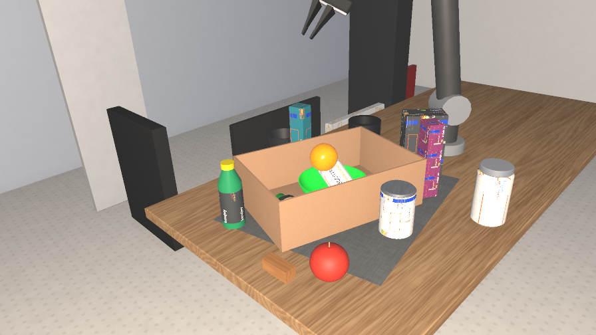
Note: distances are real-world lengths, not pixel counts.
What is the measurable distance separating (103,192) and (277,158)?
1775 millimetres

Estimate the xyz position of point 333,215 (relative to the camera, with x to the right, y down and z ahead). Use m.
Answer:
(0.076, 0.102, 0.929)

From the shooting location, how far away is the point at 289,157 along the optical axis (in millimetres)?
1131

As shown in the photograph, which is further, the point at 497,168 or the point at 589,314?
the point at 589,314

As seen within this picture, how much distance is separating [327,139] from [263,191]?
0.320 meters

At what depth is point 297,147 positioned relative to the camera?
3.712 feet

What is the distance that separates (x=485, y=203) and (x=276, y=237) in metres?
0.455

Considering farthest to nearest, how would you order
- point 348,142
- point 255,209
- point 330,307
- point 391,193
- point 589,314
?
point 589,314 > point 348,142 > point 255,209 > point 391,193 > point 330,307

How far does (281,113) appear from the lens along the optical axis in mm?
2517

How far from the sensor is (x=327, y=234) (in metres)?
0.943

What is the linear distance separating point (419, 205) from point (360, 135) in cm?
27.4

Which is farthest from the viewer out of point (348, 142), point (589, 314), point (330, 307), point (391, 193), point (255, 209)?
point (589, 314)

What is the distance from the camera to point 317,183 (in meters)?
1.135

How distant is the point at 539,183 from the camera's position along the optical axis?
1125 millimetres

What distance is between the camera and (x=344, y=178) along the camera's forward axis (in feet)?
3.413

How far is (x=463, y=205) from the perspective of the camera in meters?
1.041

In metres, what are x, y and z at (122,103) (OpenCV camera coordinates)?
(-0.989, -0.362, 2.442)

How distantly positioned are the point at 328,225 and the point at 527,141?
0.824 metres

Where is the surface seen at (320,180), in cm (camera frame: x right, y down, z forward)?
(5.9, 3.4, 114.2)

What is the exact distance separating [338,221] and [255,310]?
0.993 metres

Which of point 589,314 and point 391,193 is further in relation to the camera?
point 589,314

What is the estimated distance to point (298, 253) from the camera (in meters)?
0.894

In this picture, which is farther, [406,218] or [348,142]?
[348,142]
